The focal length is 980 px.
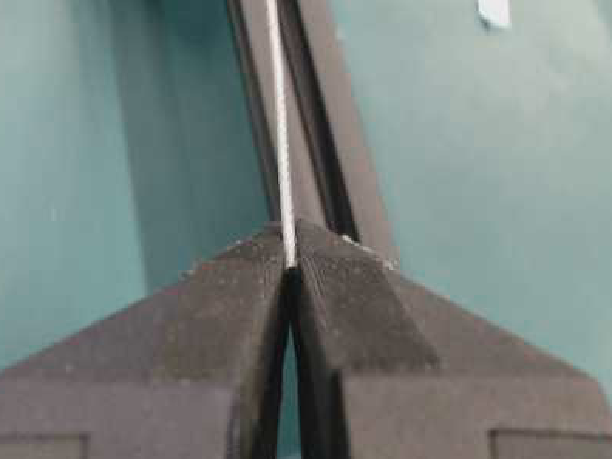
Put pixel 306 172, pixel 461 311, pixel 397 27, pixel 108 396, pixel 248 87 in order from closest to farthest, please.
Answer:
pixel 108 396 < pixel 461 311 < pixel 306 172 < pixel 248 87 < pixel 397 27

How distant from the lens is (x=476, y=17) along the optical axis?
272 millimetres

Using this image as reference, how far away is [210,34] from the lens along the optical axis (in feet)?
0.840

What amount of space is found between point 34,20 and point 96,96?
0.096 ft

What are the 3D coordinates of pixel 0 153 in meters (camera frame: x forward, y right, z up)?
(0.230, -0.072, 0.018)

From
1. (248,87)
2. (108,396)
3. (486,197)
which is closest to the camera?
(108,396)

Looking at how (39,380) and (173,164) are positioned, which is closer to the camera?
(39,380)

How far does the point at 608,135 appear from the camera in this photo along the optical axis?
0.259 m

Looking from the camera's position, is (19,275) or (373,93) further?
(373,93)

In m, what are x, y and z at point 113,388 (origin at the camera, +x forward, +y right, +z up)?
(0.093, -0.018, -0.015)

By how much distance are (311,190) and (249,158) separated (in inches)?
1.75

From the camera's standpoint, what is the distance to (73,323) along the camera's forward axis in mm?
109

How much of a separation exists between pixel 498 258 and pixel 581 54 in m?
0.071

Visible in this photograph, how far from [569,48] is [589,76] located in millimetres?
10

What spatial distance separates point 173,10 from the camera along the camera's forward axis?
258 millimetres

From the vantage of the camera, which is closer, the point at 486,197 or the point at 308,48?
the point at 308,48

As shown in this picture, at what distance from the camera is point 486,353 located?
0.104 meters

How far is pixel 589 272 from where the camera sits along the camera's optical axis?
238mm

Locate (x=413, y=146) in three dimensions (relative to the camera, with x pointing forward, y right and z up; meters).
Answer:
(0.249, 0.027, 0.021)

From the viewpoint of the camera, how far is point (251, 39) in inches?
8.33

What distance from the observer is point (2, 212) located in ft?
0.732

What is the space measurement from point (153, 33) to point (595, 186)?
11.9cm
